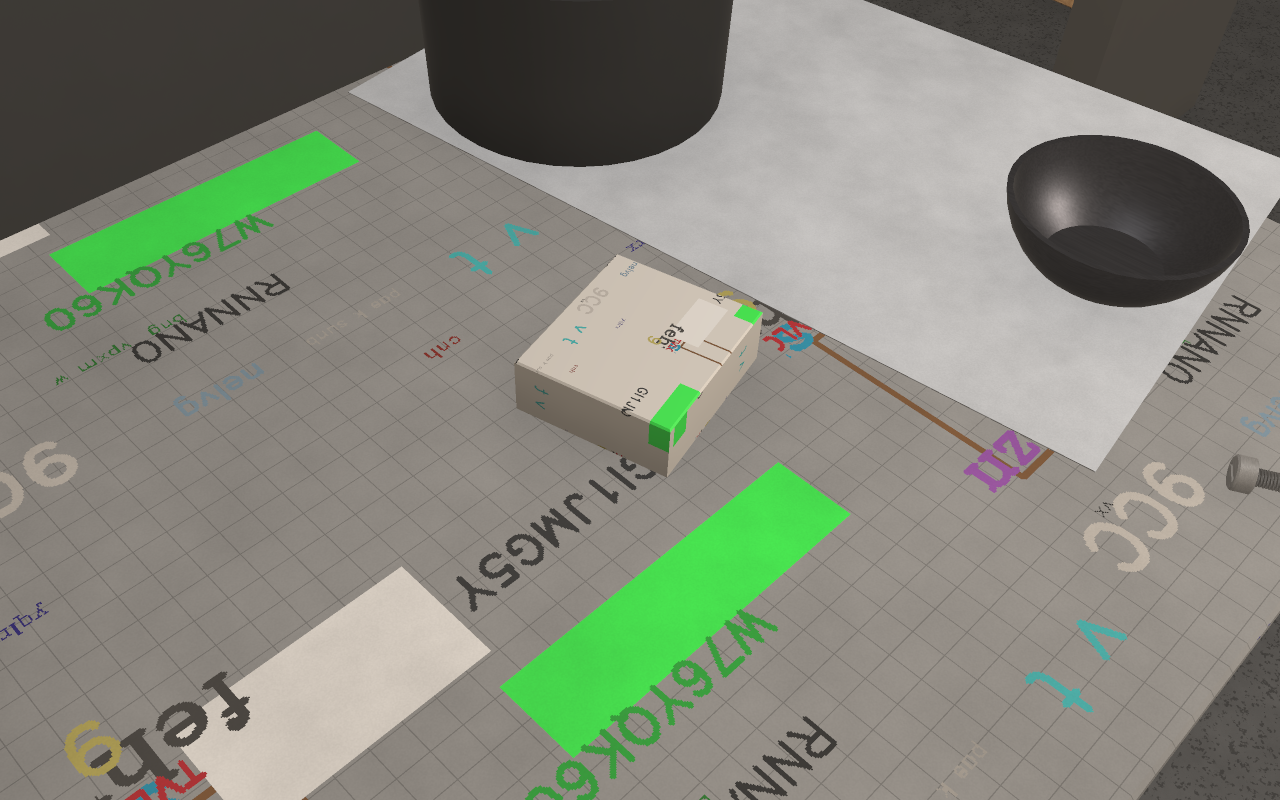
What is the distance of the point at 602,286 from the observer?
54.6cm

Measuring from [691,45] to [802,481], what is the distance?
24.5 cm

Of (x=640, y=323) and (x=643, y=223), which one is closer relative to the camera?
(x=640, y=323)

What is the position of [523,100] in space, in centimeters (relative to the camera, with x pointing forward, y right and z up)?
(62.7, -5.8, 15.0)

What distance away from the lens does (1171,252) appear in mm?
608

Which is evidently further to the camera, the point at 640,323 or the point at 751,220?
the point at 751,220

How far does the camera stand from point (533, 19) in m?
0.59

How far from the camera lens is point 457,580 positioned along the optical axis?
1.544 feet

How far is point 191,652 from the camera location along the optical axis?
445 millimetres

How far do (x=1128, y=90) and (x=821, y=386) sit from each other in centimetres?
164.0

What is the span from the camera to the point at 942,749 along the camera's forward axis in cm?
42.9

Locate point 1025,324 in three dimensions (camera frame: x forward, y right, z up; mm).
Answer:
(580, 179, 35)

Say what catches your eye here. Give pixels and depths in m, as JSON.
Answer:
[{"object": "bowl", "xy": [1123, 219], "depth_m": 0.625}]

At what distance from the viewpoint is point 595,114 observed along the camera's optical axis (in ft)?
2.07

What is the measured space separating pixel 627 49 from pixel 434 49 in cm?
10.9

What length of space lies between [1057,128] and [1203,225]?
0.398 feet

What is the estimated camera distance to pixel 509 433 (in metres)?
0.52

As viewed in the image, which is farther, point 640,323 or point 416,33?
point 416,33
